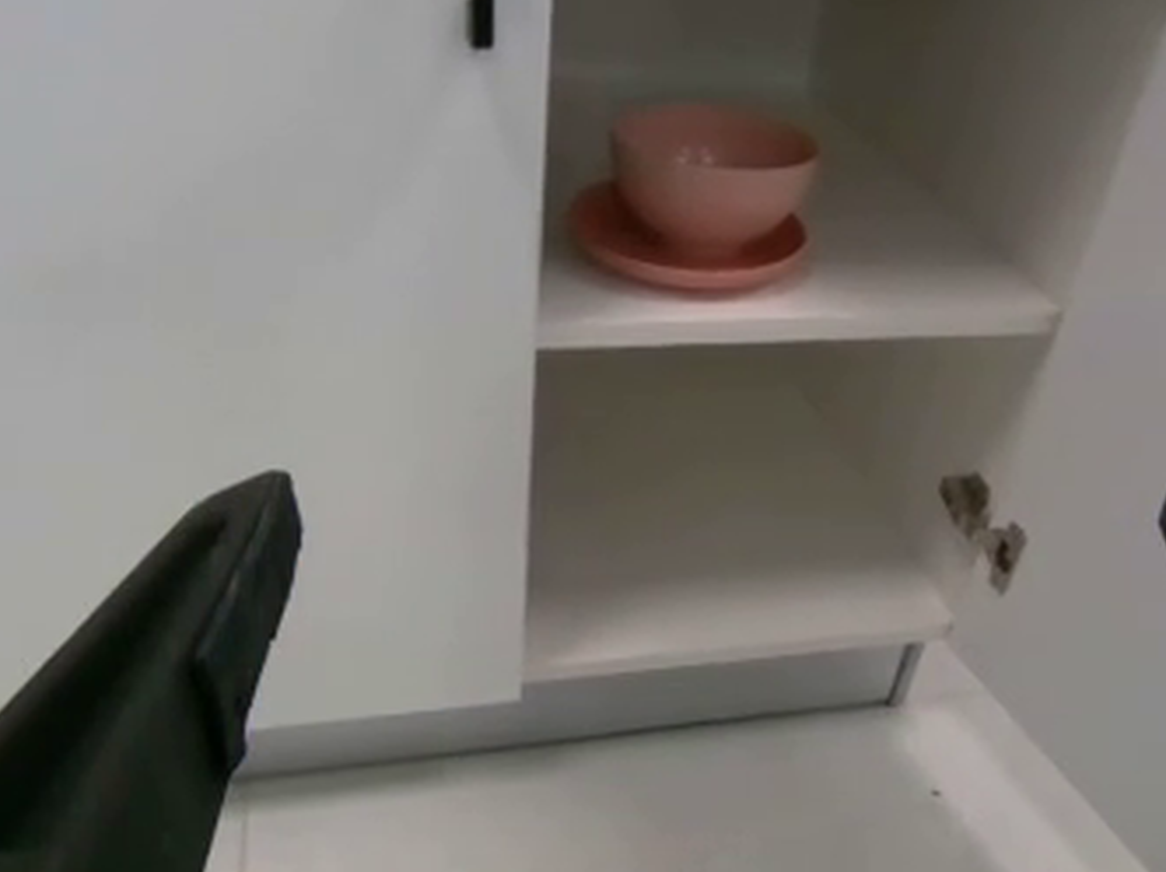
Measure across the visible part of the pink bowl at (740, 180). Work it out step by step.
Real size ~ 12.2 cm
Edges: (618, 180), (810, 180)
Size in the image = 810 - 618 = 192 px
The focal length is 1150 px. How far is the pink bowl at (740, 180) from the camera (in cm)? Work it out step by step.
Distance = focal length * real size / size in the image = 1150 * 12.2 / 192 = 73.1 cm
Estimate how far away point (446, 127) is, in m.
0.566
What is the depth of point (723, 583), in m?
0.927
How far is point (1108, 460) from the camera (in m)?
0.749
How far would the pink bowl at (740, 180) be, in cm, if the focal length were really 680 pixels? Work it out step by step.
Distance = focal length * real size / size in the image = 680 * 12.2 / 192 = 43.2 cm
